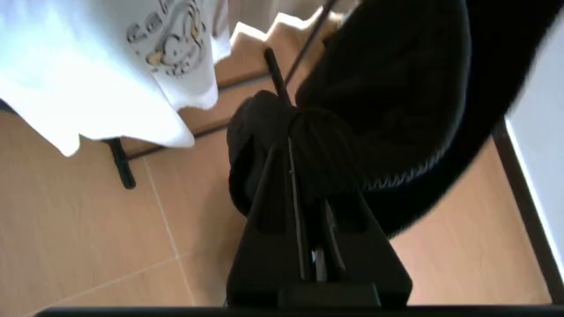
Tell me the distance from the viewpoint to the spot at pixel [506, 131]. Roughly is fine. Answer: 54 in
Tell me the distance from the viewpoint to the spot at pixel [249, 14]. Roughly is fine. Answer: 44 in
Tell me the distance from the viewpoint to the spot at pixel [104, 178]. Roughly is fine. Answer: 45 in
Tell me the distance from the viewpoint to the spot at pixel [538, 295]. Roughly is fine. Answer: 54 in
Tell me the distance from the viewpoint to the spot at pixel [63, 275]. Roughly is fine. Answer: 43 in
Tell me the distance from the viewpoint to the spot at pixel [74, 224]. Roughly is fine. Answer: 44 in
